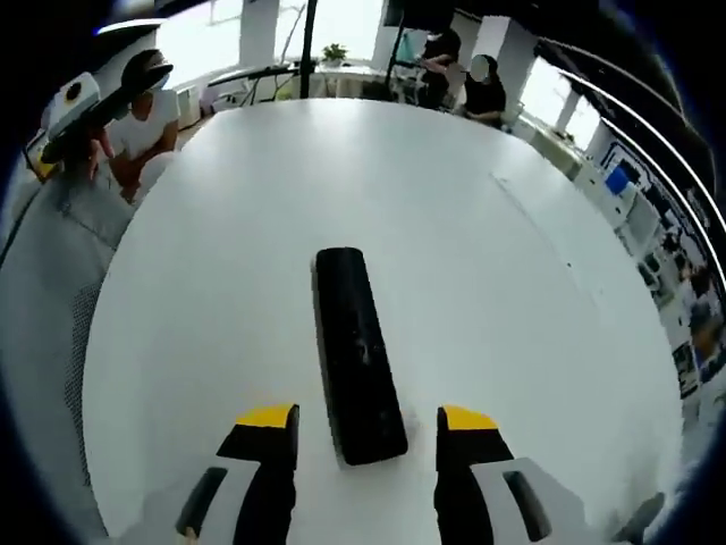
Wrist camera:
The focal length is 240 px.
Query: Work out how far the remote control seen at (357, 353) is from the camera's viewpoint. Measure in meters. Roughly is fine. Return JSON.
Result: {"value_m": 0.14}
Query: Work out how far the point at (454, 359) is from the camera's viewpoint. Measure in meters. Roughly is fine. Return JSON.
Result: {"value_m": 0.16}
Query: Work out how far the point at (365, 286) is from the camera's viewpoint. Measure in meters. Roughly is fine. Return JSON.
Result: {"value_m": 0.17}
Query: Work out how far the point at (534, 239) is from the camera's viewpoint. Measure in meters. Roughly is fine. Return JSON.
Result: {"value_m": 0.27}
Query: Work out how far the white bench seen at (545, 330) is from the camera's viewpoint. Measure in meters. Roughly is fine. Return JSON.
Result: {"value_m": 0.19}
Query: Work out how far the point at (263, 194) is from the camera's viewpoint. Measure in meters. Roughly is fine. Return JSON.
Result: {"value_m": 0.24}
